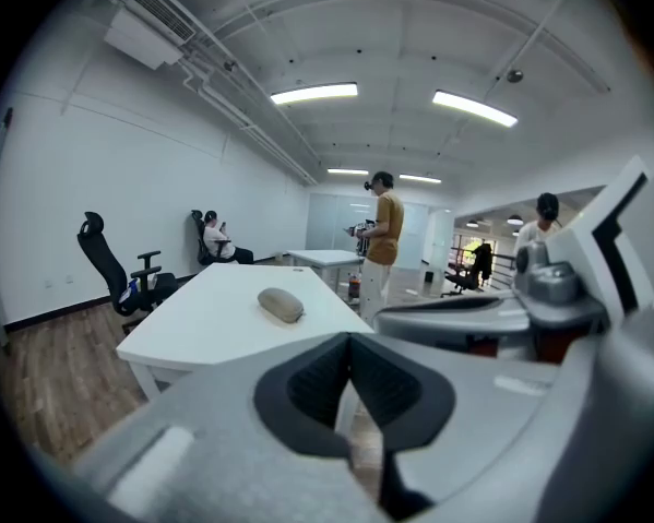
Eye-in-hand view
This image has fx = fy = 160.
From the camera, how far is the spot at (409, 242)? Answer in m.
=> 4.924 m
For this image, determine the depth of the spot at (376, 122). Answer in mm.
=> 2821 mm
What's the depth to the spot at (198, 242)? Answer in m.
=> 2.347 m
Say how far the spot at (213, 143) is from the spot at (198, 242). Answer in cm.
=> 168.5 cm
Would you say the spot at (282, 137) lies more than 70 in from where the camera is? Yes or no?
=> yes
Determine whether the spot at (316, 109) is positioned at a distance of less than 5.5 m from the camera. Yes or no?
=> yes
